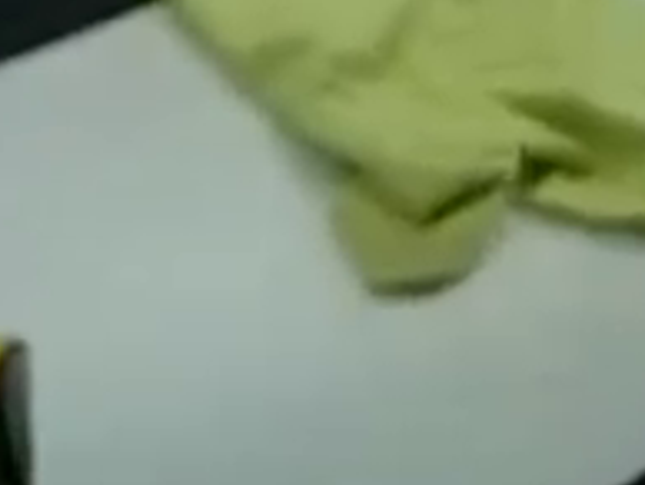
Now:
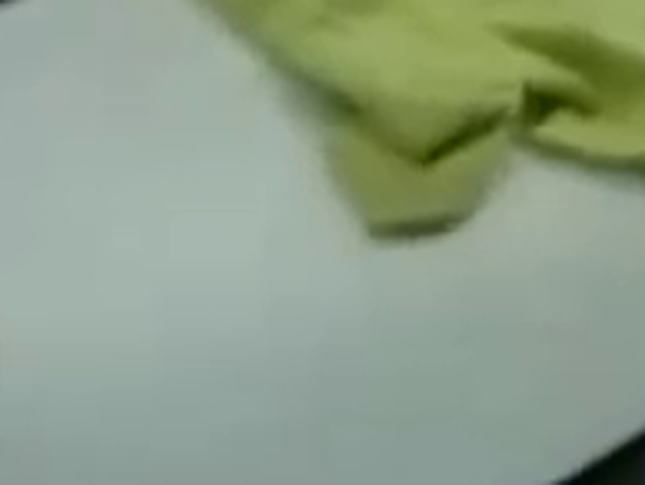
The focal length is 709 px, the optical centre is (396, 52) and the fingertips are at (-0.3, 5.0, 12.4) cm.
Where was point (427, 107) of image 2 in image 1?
[427, 173]
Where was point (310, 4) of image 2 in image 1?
[318, 69]
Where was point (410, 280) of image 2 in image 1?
[409, 337]
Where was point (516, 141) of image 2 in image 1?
[513, 203]
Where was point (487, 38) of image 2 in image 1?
[486, 103]
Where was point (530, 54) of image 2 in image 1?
[527, 120]
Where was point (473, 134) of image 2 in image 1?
[472, 196]
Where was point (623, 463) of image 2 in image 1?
out of view
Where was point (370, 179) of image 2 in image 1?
[373, 239]
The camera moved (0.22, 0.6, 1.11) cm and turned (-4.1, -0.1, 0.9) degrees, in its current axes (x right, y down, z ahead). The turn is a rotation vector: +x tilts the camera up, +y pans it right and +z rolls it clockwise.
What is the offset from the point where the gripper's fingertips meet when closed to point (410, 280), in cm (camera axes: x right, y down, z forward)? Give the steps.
In image 1: (409, 337)
Lens distortion: too large to triangulate
Depth by eye ≈ 26.0 cm
Right of the camera ≈ 0.5 cm
Down from the camera ≈ 8.7 cm
From the fingertips = (right, down, depth) - fingertips = (0.5, 8.7, 26.0) - (-0.3, 5.0, 12.4) = (0.8, 3.7, 13.6) cm
Between the fingers? no
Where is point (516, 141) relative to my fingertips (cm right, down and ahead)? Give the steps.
In image 1: (513, 203)
Lens distortion: small
Without the rotation = (513, 203) rotated by (4.1, 0.1, -0.9) degrees = (515, 149)
Parallax in y = 149 - 141 = 8 px, too small to triangulate
Depth by eye ≈ 31.4 cm
Right of the camera = (x - centre x) · depth / focal length = (516 - 396) · 31.4 / 709 = 5.3 cm
Down from the camera = (y - centre y) · depth / focal length = (141 - 52) · 31.4 / 709 = 3.9 cm
From the fingertips = (right, down, depth) - fingertips = (5.3, 3.9, 31.4) - (-0.3, 5.0, 12.4) = (5.6, -1.1, 19.0) cm
Between the fingers? no
